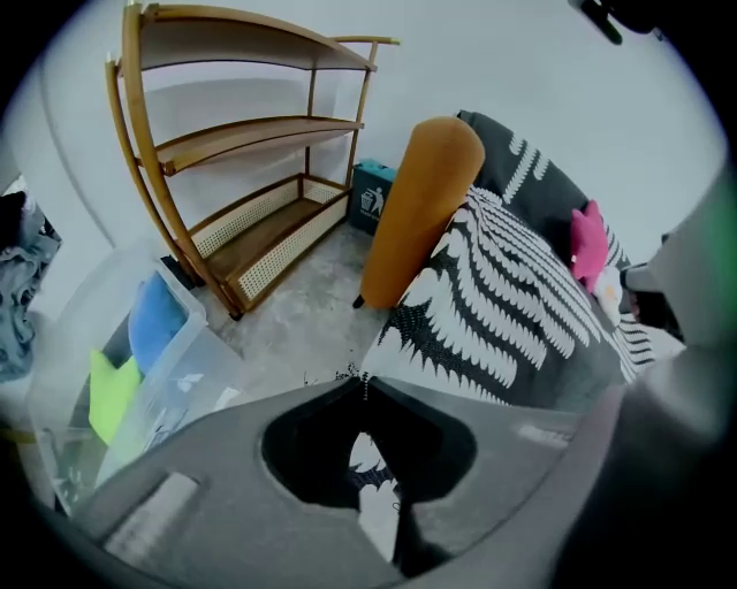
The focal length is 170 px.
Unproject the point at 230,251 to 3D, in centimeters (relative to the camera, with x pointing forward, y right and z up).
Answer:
(54.2, -51.1, 15.7)

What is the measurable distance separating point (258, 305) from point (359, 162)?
703 millimetres

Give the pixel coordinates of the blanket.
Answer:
(507, 312)

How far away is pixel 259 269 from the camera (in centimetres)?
43.1

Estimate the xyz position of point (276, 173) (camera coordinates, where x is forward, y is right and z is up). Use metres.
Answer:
(0.615, -0.394, 0.523)

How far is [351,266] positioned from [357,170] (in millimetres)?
398

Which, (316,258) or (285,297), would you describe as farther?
(316,258)

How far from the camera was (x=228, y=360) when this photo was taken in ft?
1.213

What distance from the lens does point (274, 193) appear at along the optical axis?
65.6 centimetres

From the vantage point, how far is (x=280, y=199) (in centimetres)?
70.4

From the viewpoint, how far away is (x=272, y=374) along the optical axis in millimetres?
386

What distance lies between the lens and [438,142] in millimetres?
152

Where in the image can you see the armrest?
[420,208]

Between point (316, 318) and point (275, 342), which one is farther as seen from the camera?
point (316, 318)

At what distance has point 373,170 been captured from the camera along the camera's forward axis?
0.614 meters

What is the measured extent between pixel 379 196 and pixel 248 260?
0.539m

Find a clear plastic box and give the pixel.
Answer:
(139,358)

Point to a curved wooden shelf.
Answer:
(244, 136)

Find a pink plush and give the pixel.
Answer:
[587,247]

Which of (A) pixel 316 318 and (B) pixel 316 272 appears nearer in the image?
(A) pixel 316 318

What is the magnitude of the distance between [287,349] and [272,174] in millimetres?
702

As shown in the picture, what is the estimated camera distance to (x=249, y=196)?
0.553m
